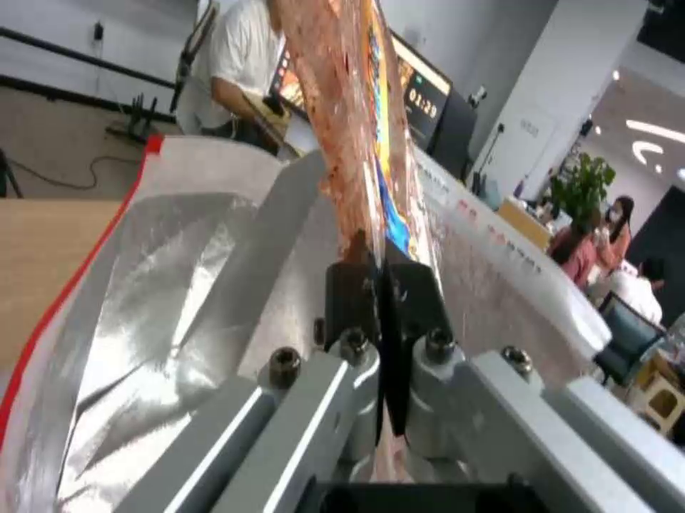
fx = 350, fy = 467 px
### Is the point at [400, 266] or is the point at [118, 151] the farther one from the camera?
the point at [118, 151]

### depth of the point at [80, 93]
8.1 ft

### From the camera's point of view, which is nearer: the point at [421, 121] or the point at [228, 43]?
the point at [421, 121]

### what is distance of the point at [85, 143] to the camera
7.3 ft

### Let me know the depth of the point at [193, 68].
5.7 ft

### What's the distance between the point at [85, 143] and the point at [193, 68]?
3.4 ft

